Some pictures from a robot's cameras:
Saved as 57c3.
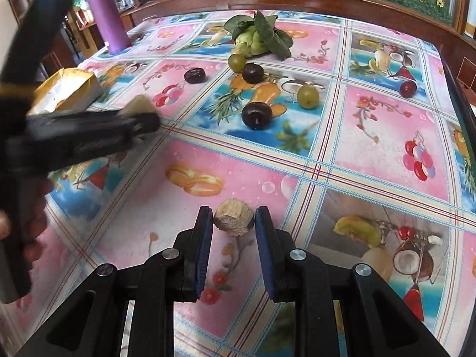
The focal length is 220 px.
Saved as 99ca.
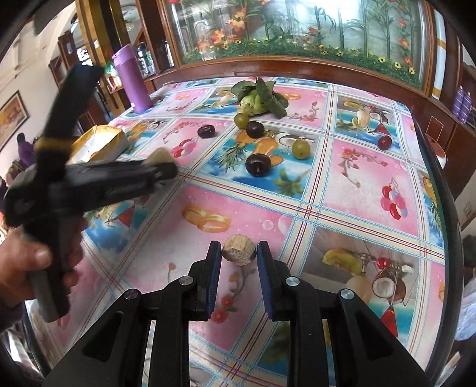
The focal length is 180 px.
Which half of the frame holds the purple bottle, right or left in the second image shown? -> left
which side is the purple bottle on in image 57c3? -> left
